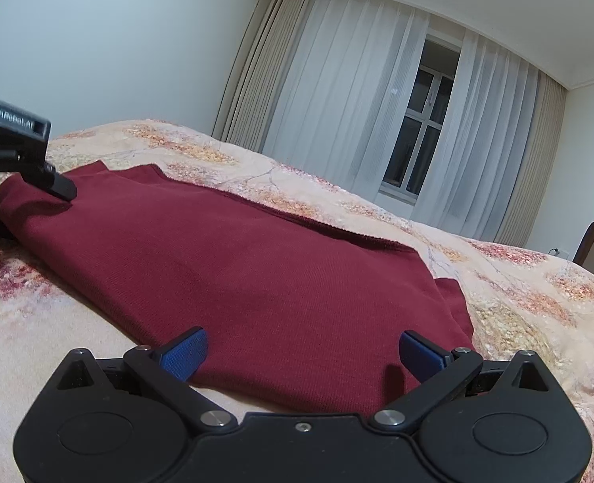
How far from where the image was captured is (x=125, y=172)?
31.3 centimetres

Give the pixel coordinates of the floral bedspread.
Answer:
(518, 305)

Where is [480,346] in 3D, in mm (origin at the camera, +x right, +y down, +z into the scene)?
(160, 89, 209)

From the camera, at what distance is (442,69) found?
2.45 metres

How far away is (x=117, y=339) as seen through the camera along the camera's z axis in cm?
12.1

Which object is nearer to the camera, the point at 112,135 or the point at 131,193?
the point at 131,193

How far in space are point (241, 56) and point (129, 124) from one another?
2.28 m

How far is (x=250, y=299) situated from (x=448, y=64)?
126.28 inches

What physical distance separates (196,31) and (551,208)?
3184 millimetres

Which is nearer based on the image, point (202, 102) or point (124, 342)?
point (124, 342)

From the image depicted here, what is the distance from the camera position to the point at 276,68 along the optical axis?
7.709ft

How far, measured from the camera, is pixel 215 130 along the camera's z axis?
101.14 inches

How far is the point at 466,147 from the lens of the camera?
7.146 feet

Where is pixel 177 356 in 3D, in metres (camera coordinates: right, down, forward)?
(-0.044, 0.041, 0.096)

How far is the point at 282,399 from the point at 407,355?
0.06m

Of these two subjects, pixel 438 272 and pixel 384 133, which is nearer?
pixel 438 272

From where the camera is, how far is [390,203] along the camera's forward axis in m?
2.51

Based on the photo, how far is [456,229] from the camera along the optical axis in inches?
92.59
